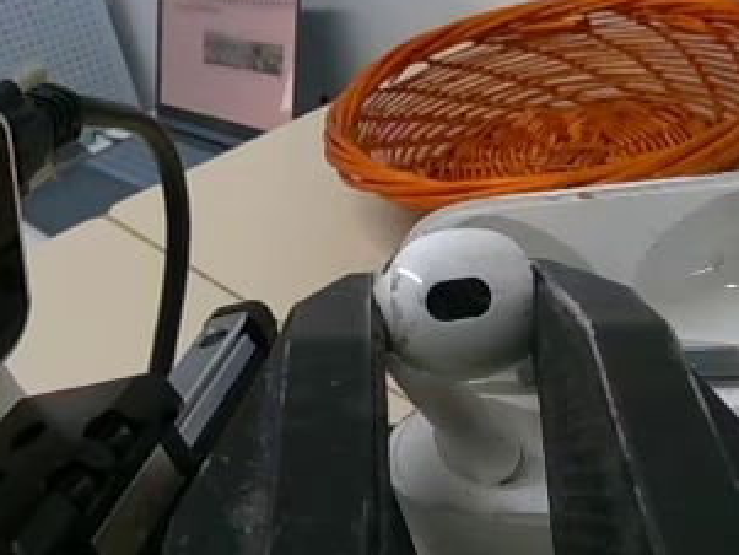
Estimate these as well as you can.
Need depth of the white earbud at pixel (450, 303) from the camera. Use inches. Around 3.8 inches
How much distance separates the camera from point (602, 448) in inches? Around 2.8 inches
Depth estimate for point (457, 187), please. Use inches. Around 19.3 inches
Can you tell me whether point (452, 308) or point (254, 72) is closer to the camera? Point (452, 308)
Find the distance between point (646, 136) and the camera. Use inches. Around 23.5 inches
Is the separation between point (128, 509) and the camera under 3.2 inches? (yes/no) No
